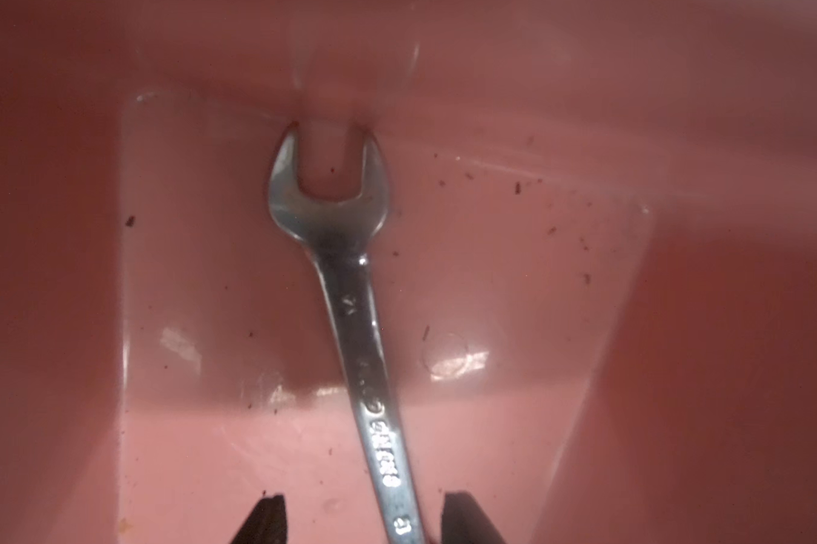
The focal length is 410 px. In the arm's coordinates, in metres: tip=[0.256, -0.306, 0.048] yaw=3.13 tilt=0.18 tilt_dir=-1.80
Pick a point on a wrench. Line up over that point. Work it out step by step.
Wrench: at (361, 343)
Spot straight below the gripper: (367, 420)
Error right in the image ≈ -0.001 m
Error up in the image ≈ 0.024 m
Image right, in the arm's axes = (cos(yaw), sin(yaw)) = (cos(3.13), sin(3.13)) = (-1.000, 0.012)
Image up, in the arm's axes = (-sin(yaw), cos(yaw)) = (-0.012, -1.000)
Move = error right × image right + error up × image up = -0.001 × (-1.000, 0.012) + 0.024 × (-0.012, -1.000) = (0.001, -0.024) m
Goal = tip + move = (0.256, -0.306) + (0.001, -0.024) = (0.257, -0.330) m
Distance to move = √(0.001² + (-0.024)²) = 0.024 m
Lined up before moving (within 0.02 m)? 0.024 ≥ 0.02, so no
